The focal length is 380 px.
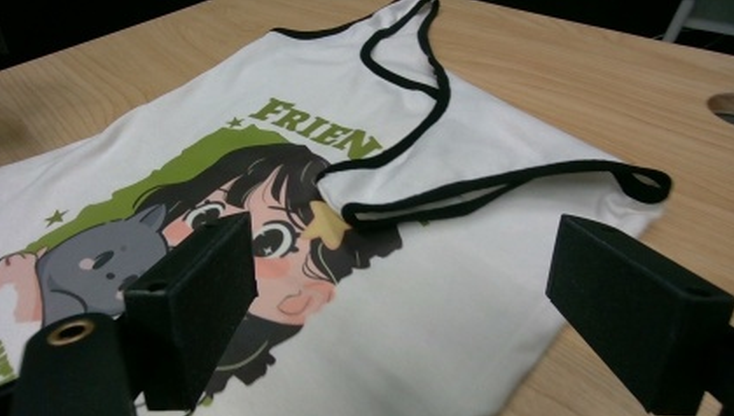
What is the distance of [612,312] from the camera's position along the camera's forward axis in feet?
0.26

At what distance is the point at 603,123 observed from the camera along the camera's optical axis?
259mm

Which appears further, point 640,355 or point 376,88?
point 376,88

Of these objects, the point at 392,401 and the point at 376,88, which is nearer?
the point at 392,401

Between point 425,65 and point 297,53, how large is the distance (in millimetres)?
119

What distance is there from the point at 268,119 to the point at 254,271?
0.20 m

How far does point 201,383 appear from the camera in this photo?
7.3 cm

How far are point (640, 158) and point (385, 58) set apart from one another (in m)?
0.21

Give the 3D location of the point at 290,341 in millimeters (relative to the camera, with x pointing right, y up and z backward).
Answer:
(-32, -57, -162)

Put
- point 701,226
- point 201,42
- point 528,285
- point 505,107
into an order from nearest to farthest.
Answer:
point 528,285, point 701,226, point 505,107, point 201,42

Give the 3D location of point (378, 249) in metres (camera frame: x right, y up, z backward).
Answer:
(0.006, -0.021, -0.193)

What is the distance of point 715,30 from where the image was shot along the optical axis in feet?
4.40

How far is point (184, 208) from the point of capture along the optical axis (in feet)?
0.72

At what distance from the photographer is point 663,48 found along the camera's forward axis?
12.89 inches

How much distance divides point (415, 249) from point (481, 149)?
0.08m

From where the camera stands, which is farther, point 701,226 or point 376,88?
point 376,88

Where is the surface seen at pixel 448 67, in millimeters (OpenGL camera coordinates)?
(70, 121, -326)

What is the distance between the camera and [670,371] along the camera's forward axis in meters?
0.07

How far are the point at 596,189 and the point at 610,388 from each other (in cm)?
10.6

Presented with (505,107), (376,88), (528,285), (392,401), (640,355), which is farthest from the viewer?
(376,88)

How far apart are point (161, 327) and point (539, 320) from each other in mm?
146

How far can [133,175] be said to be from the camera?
24.5 centimetres

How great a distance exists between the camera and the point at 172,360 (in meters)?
0.07
